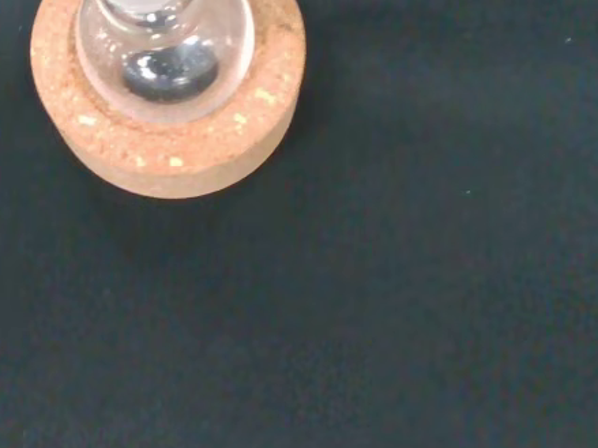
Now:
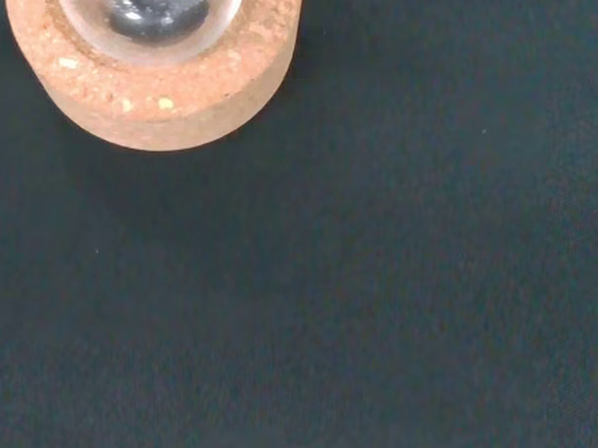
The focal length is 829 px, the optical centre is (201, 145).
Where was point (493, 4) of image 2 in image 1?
[482, 71]
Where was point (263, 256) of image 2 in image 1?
[261, 302]
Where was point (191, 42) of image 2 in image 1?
[200, 103]
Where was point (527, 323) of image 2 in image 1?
[503, 373]
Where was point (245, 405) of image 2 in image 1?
[240, 441]
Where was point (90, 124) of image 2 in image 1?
[105, 173]
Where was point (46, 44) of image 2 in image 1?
[67, 101]
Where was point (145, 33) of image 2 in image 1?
[158, 94]
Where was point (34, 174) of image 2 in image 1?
[50, 217]
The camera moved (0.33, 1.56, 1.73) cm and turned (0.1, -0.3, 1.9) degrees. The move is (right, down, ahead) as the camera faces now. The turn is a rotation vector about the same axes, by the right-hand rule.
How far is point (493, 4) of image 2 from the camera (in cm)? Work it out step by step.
Same point in image 1: (482, 71)
Lens distortion: small
With the camera's turn undone = (482, 71) rotated by (-0.1, 0.3, -1.9) degrees = (484, 63)
Disparity in y = 63 - 4 = 59 px
Pixels from centre = 63 - 145 = -82 px
Depth = (focal length * move down - pixels from centre * move ahead) / disparity = (829 * 1.56 - (-82) * 1.73) / 59 = (1293.24 - (-141.86)) / 59 = 1435.1 / 59 = 24.3 cm
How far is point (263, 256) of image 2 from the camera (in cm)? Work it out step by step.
Same point in image 1: (261, 302)
Lens distortion: small
With the camera's turn undone = (261, 302) rotated by (-0.1, 0.3, -1.9) degrees = (271, 301)
Disparity in y = 301 - 256 = 45 px
Pixels from centre = 301 - 145 = 156 px
Depth = (focal length * move down - pixels from centre * move ahead) / disparity = (829 * 1.56 - 156 * 1.73) / 45 = (1293.24 - 269.88) / 45 = 1023.36 / 45 = 22.7 cm
